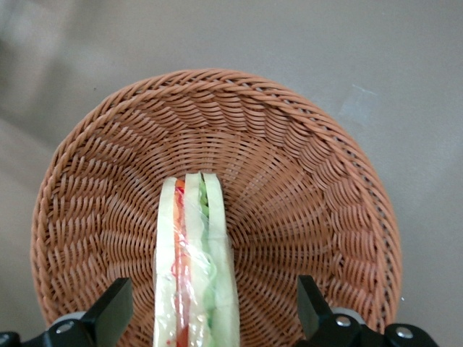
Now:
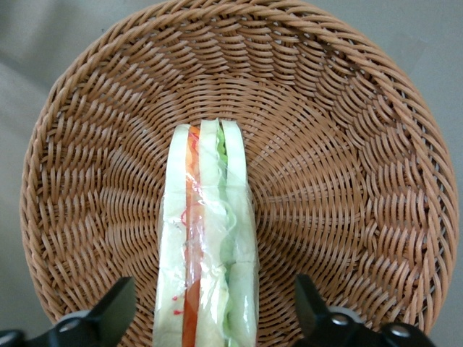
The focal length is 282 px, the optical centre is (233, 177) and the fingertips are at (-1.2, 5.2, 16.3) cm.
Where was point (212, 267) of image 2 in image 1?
[197, 314]
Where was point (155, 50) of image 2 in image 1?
[143, 115]
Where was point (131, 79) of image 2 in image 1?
[123, 139]
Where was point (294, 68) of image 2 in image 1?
[263, 125]
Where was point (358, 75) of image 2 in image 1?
[315, 136]
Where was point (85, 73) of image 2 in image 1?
[82, 139]
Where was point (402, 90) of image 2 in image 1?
[350, 151]
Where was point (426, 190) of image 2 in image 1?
[373, 232]
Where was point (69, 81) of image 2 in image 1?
[69, 147]
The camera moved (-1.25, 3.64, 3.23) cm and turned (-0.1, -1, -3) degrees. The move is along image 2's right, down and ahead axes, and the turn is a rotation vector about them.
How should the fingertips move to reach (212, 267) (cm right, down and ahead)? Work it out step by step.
In image 1: (197, 314)
Lens distortion: small
With the camera's turn undone = (197, 314) rotated by (0.1, 1, 3) degrees = (195, 311)
Shift in y = 311 - 267 = 44 px
Pixels from centre = 311 - 177 = 134 px
Depth = (focal length * move down - pixels from centre * move ahead) / shift = (282 * 3.64 - 134 * 3.23) / 44 = (1026.48 - 432.82) / 44 = 593.66 / 44 = 13.5 cm
Right of the camera = (x - centre x) * depth / focal length = (212 - 233) * 13.5 / 282 = -1.0 cm
Down from the camera = (y - centre y) * depth / focal length = (267 - 177) * 13.5 / 282 = 4.3 cm
Offset = (right, down, depth) - fingertips = (-1.0, 4.3, 13.5) - (-1.2, 5.2, 16.3) = (0.2, -0.9, -2.8) cm
Would closing now pinch that exact spot? maybe
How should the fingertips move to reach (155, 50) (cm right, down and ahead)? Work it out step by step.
In image 1: (143, 115)
Lens distortion: small
With the camera's turn undone = (143, 115) rotated by (0.1, 1, 3) degrees = (152, 110)
Shift in y = 110 - 50 = 60 px
Pixels from centre = 110 - 177 = -67 px
Depth = (focal length * move down - pixels from centre * move ahead) / shift = (282 * 3.64 - (-67) * 3.23) / 60 = (1026.48 - (-216.41)) / 60 = 1242.89 / 60 = 20.7 cm
Right of the camera = (x - centre x) * depth / focal length = (155 - 233) * 20.7 / 282 = -5.7 cm
Down from the camera = (y - centre y) * depth / focal length = (50 - 177) * 20.7 / 282 = -9.3 cm
Offset = (right, down, depth) - fingertips = (-5.7, -9.3, 20.7) - (-1.2, 5.2, 16.3) = (-4.5, -14.5, 4.4) cm
Would closing now pinch that exact spot? no
